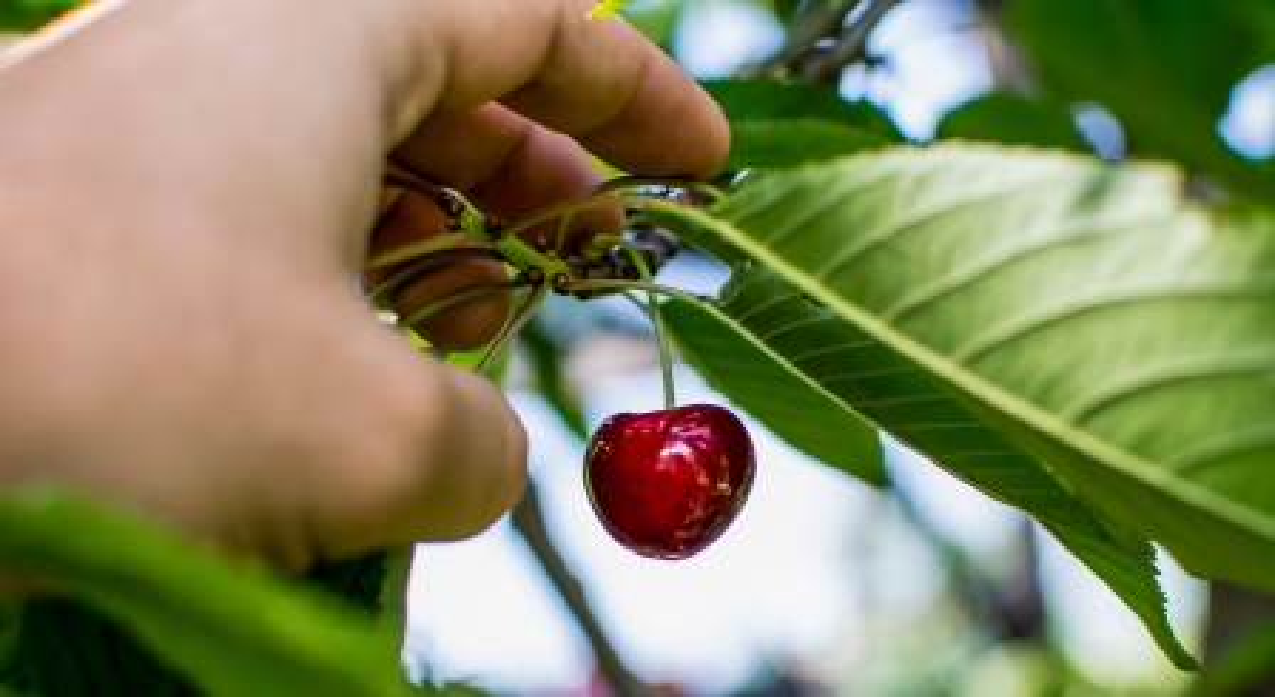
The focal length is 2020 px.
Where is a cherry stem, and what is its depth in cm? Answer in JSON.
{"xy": [653, 311], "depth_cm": 29.0}
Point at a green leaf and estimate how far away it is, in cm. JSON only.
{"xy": [937, 431], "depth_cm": 25.8}
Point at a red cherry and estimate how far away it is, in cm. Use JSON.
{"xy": [670, 479], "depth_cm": 27.2}
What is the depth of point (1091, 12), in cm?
33.0
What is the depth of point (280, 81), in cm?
20.4
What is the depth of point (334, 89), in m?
0.206
